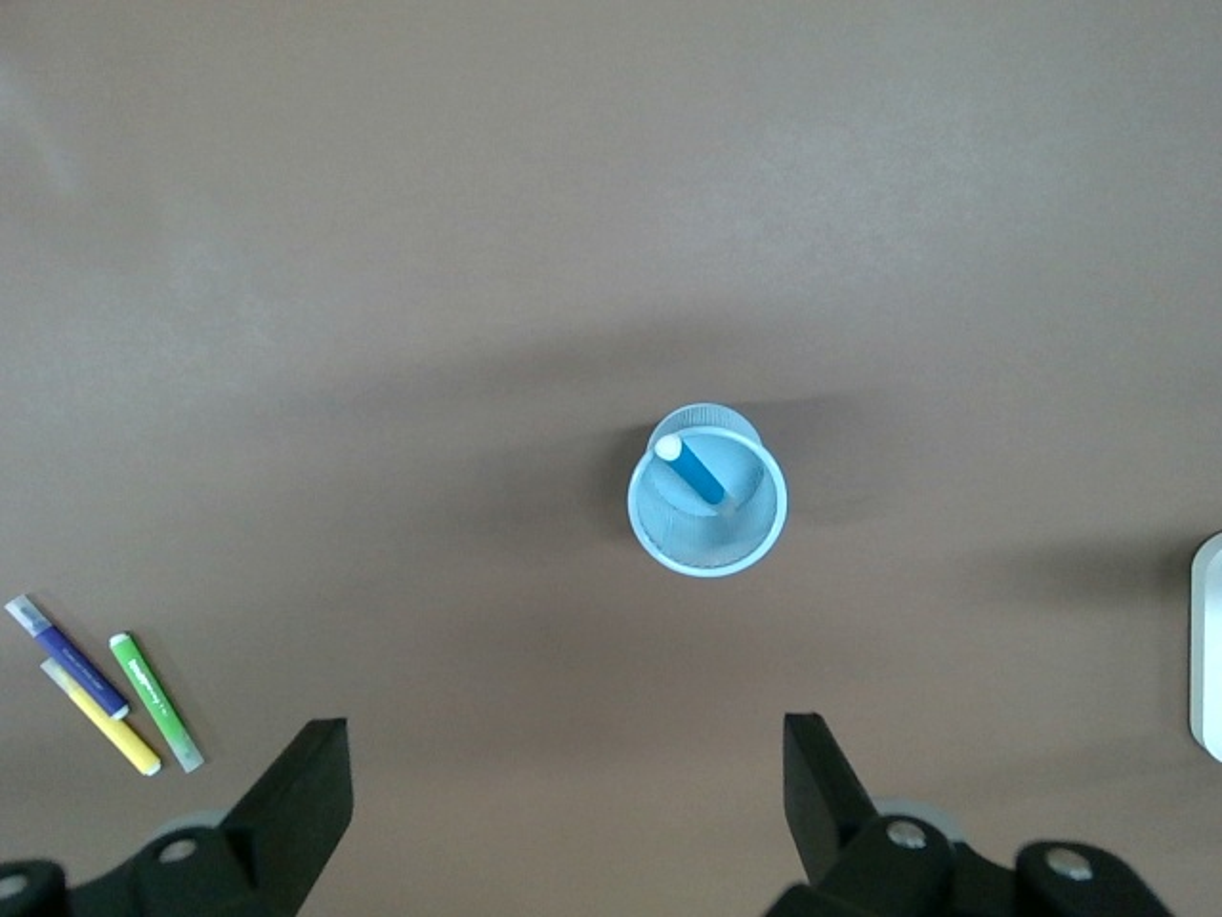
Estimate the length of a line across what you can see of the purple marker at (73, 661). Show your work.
True span ≈ 13.4 cm
Endpoints: (13, 600), (125, 715)
Apparent span = √((125 − 13)² + (715 − 600)²) = 161 px
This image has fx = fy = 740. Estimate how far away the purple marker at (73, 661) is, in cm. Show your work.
Distance from the camera = focal length × true span / apparent span = 740 × 13.4 / 161 = 61.6 cm
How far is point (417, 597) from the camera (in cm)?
57.4
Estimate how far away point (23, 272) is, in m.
0.56
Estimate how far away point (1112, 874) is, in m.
0.09
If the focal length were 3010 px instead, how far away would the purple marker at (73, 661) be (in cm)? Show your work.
Distance from the camera = focal length × true span / apparent span = 3010 × 13.4 / 161 = 250.5 cm
